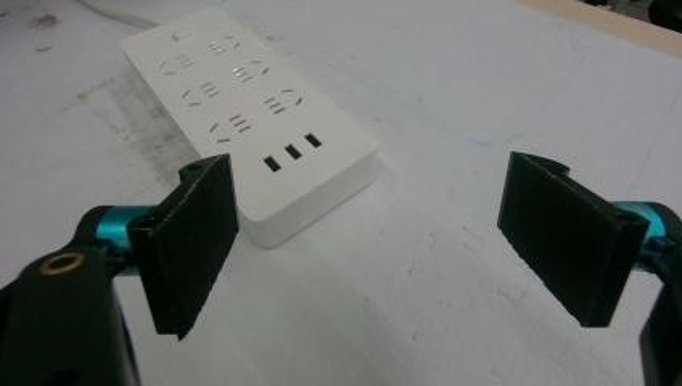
<question>Measure how far the strip at (248, 103) and pixel (351, 180) are from each other. No need to be exact.</question>
<answer>9 cm</answer>
<question>Determine whether pixel (394, 129) is positioned at a distance of less than 20 cm from the camera. Write 1 for yes and 0 for no.</question>
<answer>0</answer>
<question>Compare the depth of pixel (533, 324) and the strip at (248, 103). Which is farther?</question>
<answer>the strip at (248, 103)</answer>
